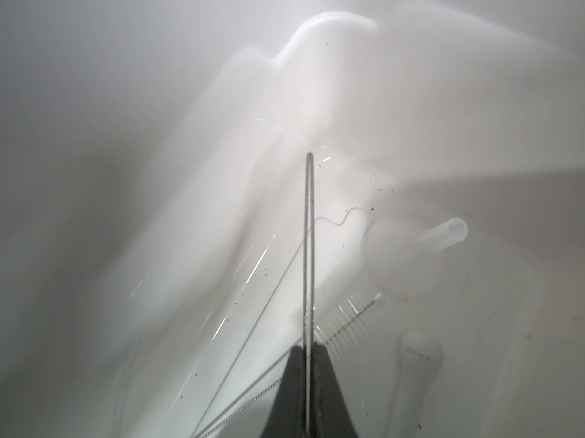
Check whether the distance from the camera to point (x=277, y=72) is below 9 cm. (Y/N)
N
